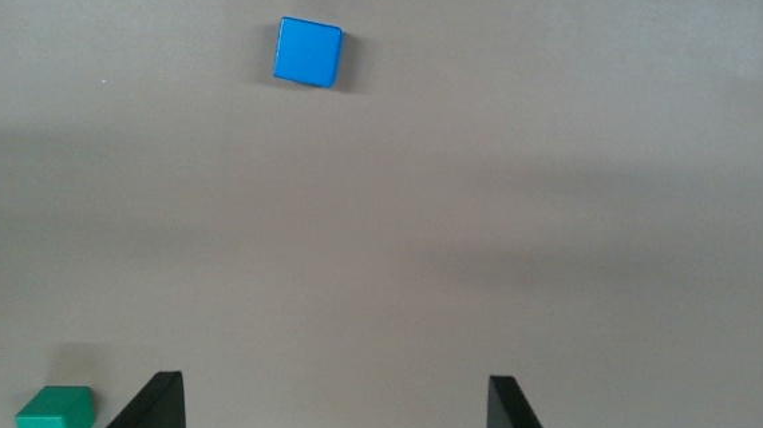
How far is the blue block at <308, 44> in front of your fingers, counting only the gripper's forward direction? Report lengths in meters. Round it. 0.28 m
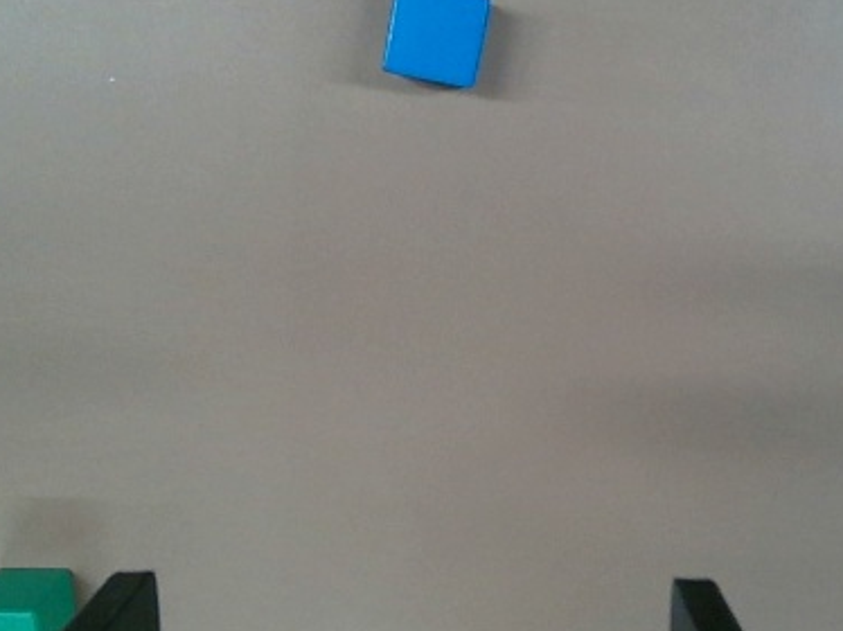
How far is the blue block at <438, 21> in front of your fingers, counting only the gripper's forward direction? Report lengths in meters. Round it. 0.31 m
